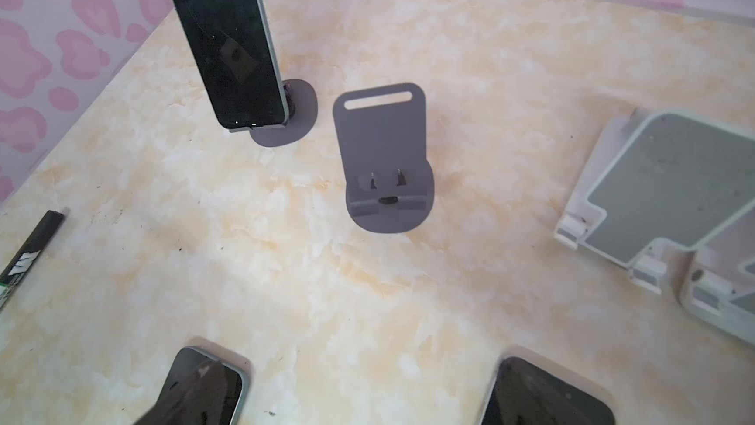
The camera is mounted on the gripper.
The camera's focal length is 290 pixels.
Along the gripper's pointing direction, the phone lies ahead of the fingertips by 20.7 cm.
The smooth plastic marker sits 31.0 cm from the camera.
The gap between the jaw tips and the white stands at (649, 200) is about 20.8 cm.
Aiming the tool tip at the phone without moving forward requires 11.0 cm to the left and 10.4 cm up.
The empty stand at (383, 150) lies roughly 13.7 cm from the fingertips.
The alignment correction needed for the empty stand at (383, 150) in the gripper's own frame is 1.6 cm to the right and 3.2 cm up.
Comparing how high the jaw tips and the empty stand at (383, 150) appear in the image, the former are lower.
